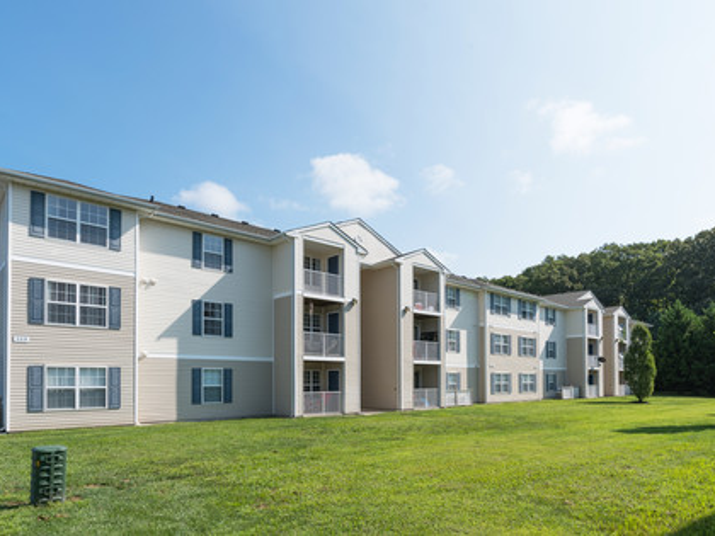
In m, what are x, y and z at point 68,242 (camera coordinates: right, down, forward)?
(-9.14, -0.81, 19.61)

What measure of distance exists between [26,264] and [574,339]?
3665cm

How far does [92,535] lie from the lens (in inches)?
271

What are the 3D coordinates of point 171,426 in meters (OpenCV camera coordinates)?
(-5.84, 5.00, 19.20)

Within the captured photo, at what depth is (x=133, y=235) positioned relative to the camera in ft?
68.8

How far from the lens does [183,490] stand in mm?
9120

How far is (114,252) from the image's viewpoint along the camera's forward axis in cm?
2047

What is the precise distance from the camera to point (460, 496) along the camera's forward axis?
27.1ft

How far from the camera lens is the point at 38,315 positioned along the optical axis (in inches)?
738

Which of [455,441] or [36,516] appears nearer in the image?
[36,516]

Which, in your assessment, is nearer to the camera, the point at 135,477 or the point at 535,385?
the point at 135,477

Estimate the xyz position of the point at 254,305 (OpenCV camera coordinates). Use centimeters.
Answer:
(-414, 153, 2451)

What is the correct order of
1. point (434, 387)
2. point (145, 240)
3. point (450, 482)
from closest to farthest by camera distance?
point (450, 482) < point (145, 240) < point (434, 387)

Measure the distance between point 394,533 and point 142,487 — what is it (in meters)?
4.73

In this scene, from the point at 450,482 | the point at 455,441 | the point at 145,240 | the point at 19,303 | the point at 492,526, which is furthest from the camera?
the point at 145,240

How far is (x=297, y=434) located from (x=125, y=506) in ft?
28.6

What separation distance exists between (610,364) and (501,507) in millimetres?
42400

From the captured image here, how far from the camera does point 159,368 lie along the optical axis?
21568mm

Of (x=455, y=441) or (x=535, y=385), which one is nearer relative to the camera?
(x=455, y=441)

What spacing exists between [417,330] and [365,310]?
11.8ft

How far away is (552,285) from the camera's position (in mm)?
66782

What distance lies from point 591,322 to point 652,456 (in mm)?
35581

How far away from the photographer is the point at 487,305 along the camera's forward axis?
35605mm
